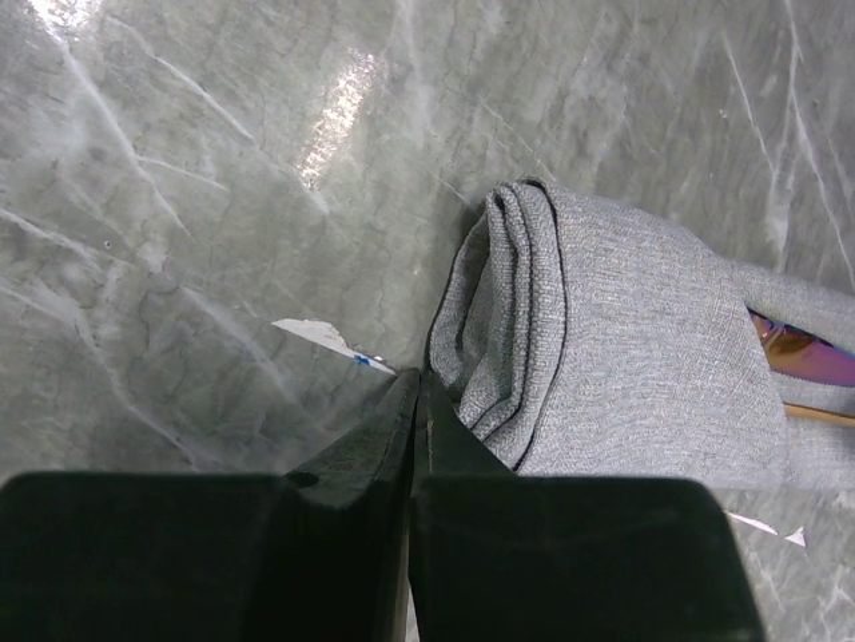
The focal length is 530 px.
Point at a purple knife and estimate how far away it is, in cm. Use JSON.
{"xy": [802, 355], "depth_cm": 20.0}
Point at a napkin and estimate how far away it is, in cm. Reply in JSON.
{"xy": [628, 348], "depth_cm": 15.4}
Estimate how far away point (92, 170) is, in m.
0.105
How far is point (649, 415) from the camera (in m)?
0.164
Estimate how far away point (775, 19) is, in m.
0.175
